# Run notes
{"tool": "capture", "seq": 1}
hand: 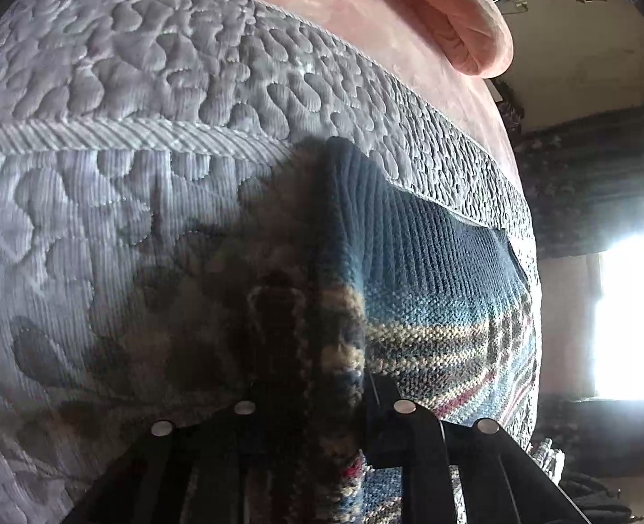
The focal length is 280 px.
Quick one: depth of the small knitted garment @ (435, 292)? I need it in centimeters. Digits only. 18.1
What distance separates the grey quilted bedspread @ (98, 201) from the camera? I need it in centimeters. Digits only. 7.8
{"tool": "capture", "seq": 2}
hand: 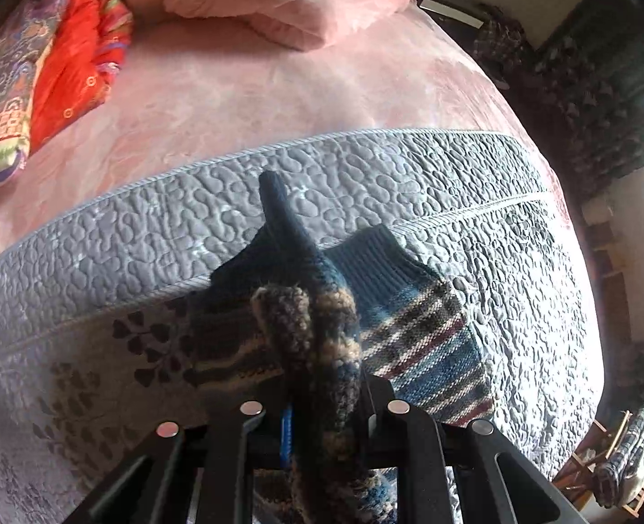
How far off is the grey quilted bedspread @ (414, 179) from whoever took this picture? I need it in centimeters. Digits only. 36.9
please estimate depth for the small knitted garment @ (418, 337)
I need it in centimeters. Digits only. 28.1
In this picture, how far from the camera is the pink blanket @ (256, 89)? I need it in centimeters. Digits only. 36.4
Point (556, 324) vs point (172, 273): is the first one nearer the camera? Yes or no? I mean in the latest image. No
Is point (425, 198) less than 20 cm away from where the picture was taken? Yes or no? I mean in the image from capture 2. No
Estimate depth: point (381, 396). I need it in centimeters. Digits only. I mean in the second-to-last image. 9.0
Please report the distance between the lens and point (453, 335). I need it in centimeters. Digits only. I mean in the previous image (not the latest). 18.1
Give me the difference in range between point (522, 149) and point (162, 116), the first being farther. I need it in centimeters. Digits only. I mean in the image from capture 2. 16.8
